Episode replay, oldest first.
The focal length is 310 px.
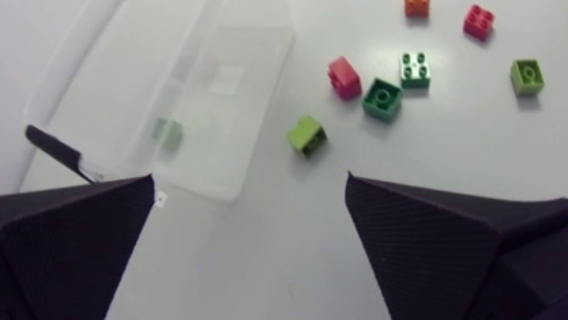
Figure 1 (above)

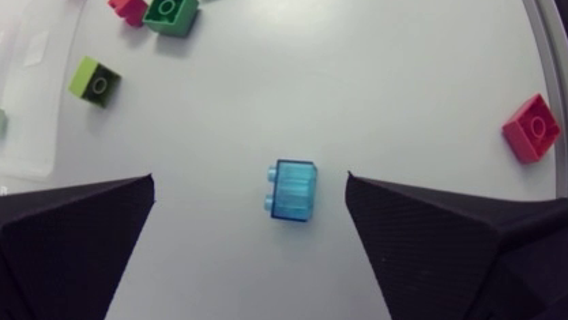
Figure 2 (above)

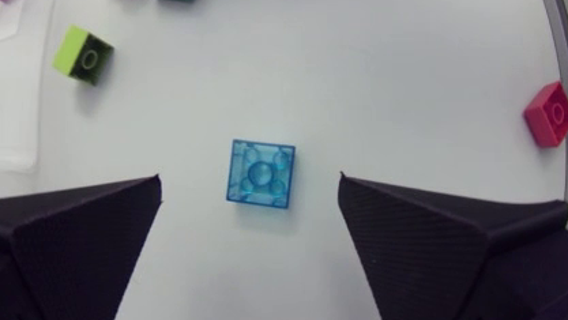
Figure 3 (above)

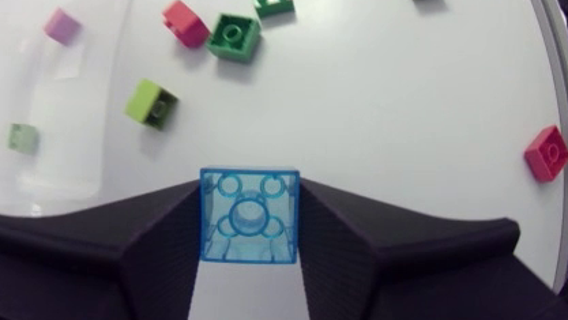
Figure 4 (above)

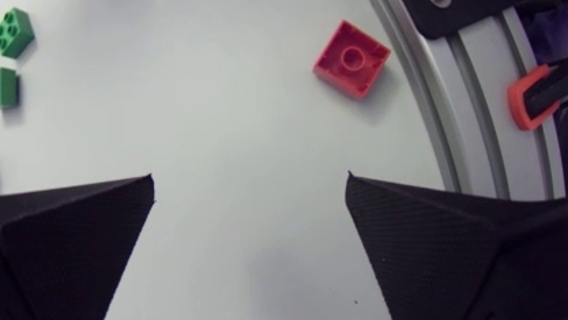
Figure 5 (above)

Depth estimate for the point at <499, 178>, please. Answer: around 152 millimeters
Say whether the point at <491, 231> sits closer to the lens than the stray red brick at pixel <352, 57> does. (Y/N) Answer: Y
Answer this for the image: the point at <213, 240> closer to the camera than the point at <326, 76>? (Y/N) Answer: N
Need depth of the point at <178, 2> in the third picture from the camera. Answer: around 176 millimeters
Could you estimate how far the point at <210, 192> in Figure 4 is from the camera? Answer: around 100 millimeters
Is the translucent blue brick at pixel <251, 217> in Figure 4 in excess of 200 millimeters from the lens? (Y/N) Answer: N
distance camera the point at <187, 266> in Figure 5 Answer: around 194 millimeters
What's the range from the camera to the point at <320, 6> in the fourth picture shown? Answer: around 232 millimeters
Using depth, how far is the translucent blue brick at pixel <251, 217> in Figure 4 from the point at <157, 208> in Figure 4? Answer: around 40 millimeters
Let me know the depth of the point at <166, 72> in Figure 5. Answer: around 180 millimeters
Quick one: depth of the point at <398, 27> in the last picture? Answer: around 161 millimeters
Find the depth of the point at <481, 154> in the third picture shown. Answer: around 168 millimeters
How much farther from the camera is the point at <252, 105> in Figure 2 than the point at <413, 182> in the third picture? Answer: 28 millimeters
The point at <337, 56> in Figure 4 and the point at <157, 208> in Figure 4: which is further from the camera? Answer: the point at <337, 56> in Figure 4
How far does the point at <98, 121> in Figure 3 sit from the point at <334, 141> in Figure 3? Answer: around 154 millimeters
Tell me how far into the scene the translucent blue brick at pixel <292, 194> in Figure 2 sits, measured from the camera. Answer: around 160 millimeters
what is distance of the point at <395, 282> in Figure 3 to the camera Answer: around 77 millimeters
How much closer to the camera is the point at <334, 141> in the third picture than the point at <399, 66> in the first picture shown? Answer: 121 millimeters
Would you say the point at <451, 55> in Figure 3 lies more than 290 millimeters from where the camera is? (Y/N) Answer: N
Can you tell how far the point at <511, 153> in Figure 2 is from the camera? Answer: around 169 millimeters
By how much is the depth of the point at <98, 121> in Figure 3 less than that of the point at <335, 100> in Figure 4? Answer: 40 millimeters
